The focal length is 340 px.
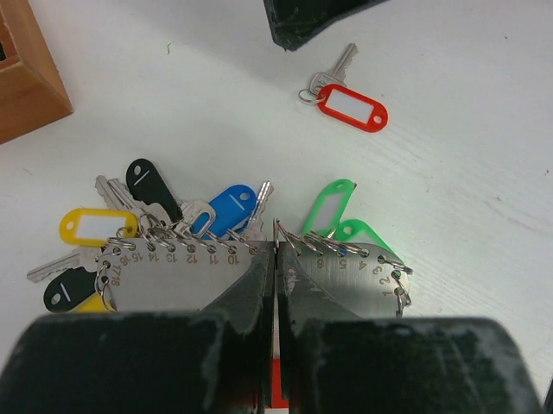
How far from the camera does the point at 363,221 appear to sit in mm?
204

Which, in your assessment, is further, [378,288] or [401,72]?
[401,72]

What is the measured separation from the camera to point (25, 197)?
0.202 metres

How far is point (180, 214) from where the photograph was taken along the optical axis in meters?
0.197

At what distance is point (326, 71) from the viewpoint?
0.232m

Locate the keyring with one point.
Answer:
(177, 280)

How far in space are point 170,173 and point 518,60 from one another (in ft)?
0.834

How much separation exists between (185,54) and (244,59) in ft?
0.137

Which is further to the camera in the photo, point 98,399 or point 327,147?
point 327,147

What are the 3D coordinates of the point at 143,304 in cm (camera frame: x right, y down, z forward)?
(-6.5, 4.6, 15.9)

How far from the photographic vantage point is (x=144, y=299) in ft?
0.521

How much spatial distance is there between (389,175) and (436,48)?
107 millimetres

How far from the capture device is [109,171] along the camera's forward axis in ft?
0.683

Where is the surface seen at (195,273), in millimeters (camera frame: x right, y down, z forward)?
(-41, 32, 159)

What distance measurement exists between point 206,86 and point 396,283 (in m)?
0.171

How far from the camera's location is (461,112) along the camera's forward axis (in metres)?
0.226

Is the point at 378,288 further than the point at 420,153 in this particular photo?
No

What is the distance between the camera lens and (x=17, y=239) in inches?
7.69
